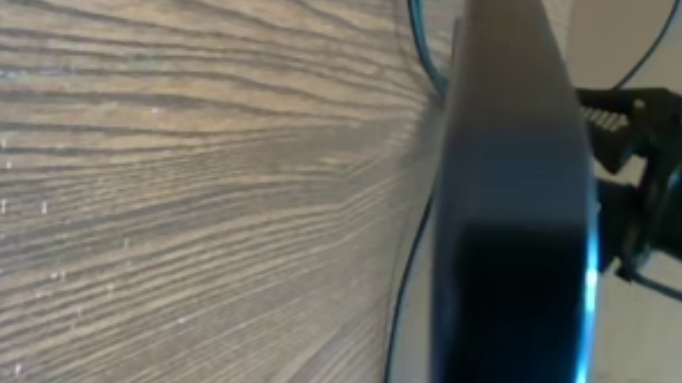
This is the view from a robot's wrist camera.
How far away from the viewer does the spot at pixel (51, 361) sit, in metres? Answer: roughly 0.217 metres
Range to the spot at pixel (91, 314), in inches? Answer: roughly 9.0 inches
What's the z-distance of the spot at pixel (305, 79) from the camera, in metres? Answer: roughly 0.324 metres
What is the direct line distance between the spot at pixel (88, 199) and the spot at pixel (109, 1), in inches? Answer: roughly 2.1 inches
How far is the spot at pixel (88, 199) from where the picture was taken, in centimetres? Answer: roughly 22.0 centimetres
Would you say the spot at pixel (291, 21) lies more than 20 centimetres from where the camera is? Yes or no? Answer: yes
